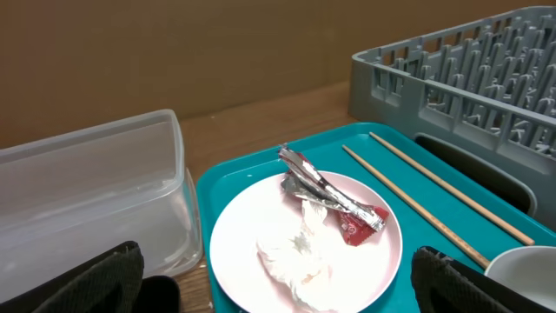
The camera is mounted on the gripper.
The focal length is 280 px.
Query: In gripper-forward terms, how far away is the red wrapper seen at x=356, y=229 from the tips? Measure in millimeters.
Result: Close to 147 mm.
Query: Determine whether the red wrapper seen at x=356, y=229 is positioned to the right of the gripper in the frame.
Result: yes
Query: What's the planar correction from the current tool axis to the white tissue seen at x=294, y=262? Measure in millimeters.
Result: You'd move 15 mm right and 136 mm down.
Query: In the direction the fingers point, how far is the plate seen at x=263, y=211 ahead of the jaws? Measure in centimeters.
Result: 19.5 cm from the fingertips.
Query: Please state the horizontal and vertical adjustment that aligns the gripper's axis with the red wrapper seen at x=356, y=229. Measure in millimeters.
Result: The gripper should go 77 mm right and 114 mm down.
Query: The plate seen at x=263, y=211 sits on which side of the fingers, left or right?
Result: I'd say left.
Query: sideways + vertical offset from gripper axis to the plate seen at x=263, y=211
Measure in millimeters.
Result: To center the plate seen at x=263, y=211 on the tool axis, the gripper moves 17 mm left and 128 mm down.
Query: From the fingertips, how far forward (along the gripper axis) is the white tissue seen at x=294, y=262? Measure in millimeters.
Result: 127 mm.
